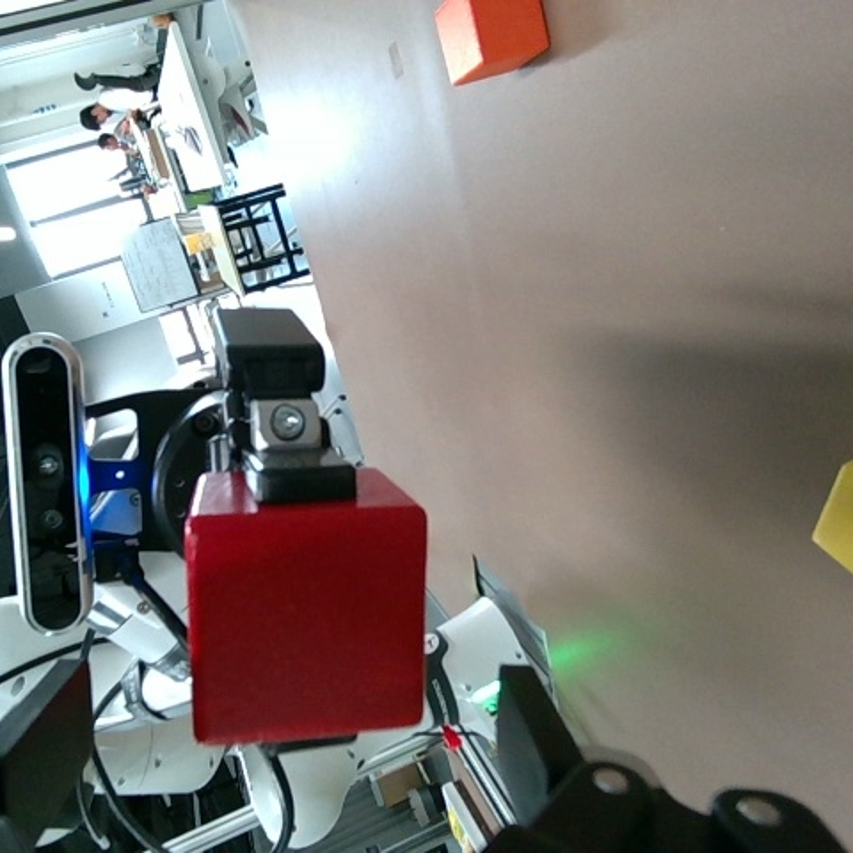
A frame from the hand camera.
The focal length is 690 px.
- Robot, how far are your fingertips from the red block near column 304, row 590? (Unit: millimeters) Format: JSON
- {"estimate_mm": 21}
